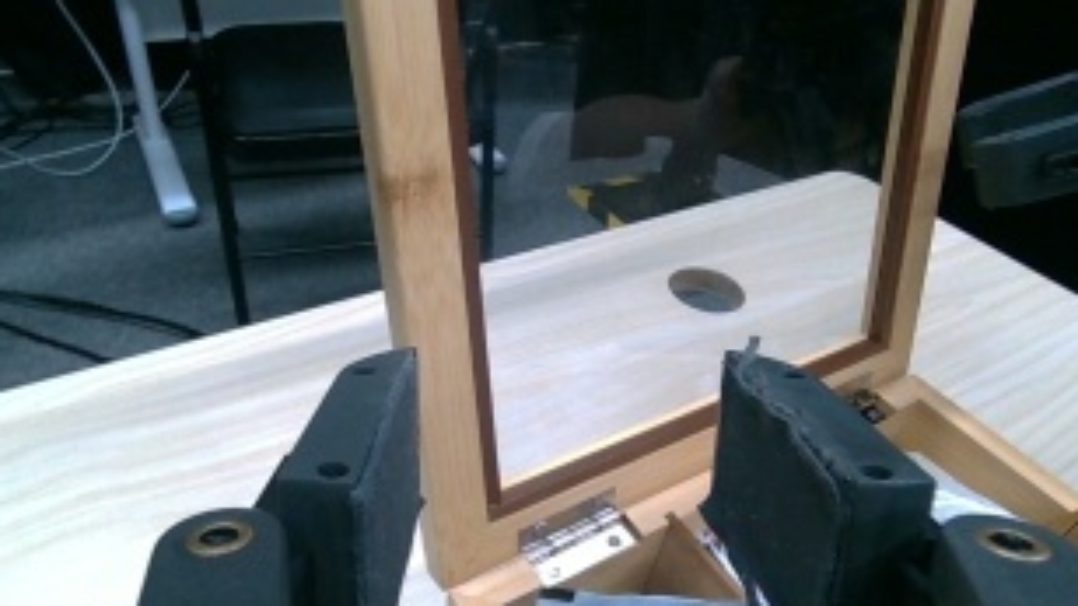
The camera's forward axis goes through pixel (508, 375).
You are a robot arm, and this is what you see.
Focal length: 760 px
Question: Find the lid in the camera frame (x right, y down, z forward) and report its coordinates in centimetres.
Answer: [6.2, -8.1, 23.1]

Question: Using the camera axes x right, y down, z forward, what are the x, y, z coordinates of the hinge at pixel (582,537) in centimetres?
Answer: [2.4, 5.3, 24.7]

